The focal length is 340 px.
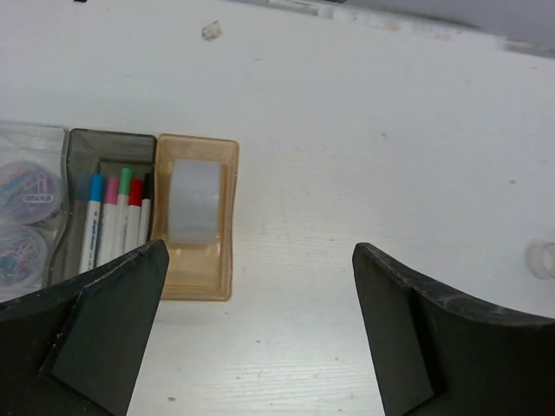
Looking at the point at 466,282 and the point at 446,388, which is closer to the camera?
the point at 446,388

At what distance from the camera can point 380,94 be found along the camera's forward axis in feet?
1.547

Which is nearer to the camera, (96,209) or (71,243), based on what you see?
(71,243)

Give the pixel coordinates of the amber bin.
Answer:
(227, 235)

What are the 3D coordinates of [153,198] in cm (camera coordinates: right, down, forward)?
(-11.9, -1.3, 34.4)

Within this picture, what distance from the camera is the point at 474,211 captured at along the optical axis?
465 mm

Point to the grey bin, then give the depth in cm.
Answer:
(111, 139), 33.2 cm

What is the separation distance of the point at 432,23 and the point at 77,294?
0.609 meters

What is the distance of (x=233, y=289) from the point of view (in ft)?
1.262

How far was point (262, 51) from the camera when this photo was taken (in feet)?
1.469

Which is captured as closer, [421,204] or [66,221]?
[66,221]

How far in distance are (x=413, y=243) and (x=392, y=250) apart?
0.104 feet

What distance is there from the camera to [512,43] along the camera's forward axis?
544mm

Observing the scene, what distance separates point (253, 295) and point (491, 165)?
0.387 meters

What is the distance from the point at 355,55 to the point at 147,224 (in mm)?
359

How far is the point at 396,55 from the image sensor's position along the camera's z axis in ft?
1.606

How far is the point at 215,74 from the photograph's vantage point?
0.429 m

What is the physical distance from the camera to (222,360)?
14.50 inches

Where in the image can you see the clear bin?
(35, 131)

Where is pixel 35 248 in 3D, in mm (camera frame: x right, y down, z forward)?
(-217, 34, 311)

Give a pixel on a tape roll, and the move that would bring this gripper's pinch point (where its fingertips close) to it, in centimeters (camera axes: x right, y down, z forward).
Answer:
(192, 204), offset (-6.5, -2.3, 15.6)
